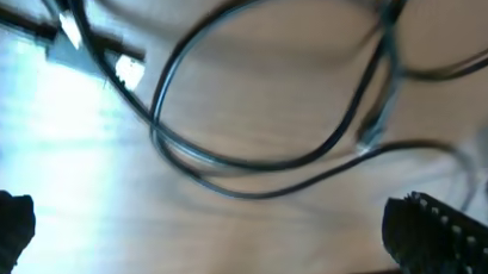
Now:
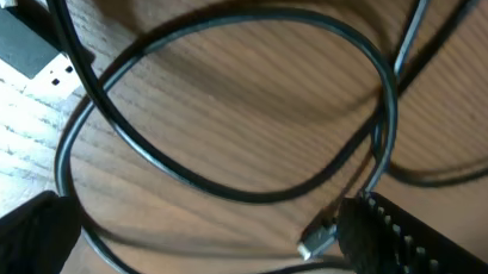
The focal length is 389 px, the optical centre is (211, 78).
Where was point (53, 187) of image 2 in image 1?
[146, 147]
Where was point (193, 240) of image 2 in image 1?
[259, 159]
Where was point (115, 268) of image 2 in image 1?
[205, 192]
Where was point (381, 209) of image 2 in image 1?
on the gripper
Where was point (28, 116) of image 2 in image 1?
[112, 102]
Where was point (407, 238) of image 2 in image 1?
on the gripper
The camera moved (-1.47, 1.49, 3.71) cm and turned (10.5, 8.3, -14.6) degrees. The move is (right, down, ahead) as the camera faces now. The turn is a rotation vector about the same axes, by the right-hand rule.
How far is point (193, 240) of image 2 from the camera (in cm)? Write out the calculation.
Match in image 1: (259, 159)
Lens distortion: small
Without the rotation = (259, 159) rotated by (-10.5, -8.3, 14.6) degrees = (171, 239)
Parallax in x = 171 - 193 = -22 px
Pixels from centre = 171 - 211 = -40 px
Depth = (focal length * move right - pixels from centre * move ahead) / parallax = (389 * (-1.47) - (-40) * 3.71) / (-22) = (-571.83 - (-148.4)) / (-22) = -423.43 / (-22) = 19.2 cm
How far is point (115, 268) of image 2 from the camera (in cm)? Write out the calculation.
Match in image 1: (205, 192)
Lens distortion: small
Without the rotation = (205, 192) rotated by (-10.5, -8.3, 14.6) degrees = (105, 264)
Parallax in x = 105 - 115 = -10 px
Pixels from centre = 105 - 211 = -106 px
Depth = (focal length * move right - pixels from centre * move ahead) / parallax = (389 * (-1.47) - (-106) * 3.71) / (-10) = (-571.83 - (-393.26)) / (-10) = -178.57 / (-10) = 17.9 cm
